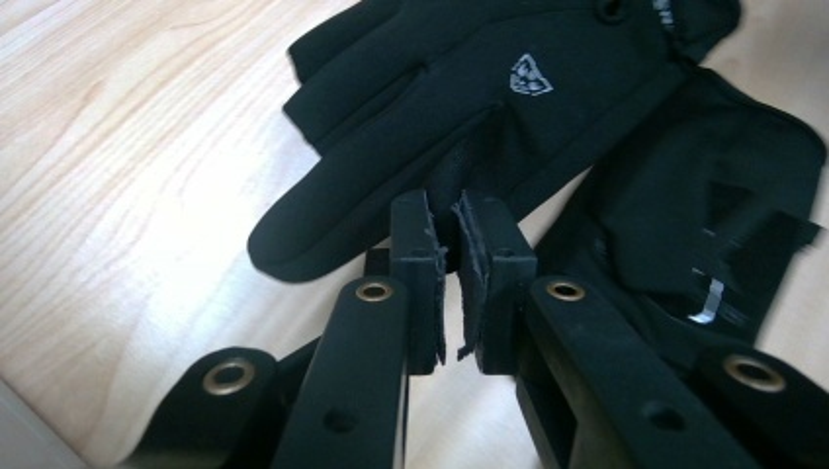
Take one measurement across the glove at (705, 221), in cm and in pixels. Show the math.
True span ≈ 9.1 cm
Edges: (611, 154), (783, 276)
Span in pixels = √((783 − 611)² + (276 − 154)²) = 211 px
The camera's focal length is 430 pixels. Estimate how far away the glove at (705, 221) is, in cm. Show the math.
Distance = focal length × true span / span in pixels = 430 × 9.1 / 211 = 18.5 cm
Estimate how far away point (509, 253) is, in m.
0.085
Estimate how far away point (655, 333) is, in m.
0.170
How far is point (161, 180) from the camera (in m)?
0.188
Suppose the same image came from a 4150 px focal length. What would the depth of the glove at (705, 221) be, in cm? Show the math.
Distance = focal length × true span / span in pixels = 4150 × 9.1 / 211 = 179.0 cm
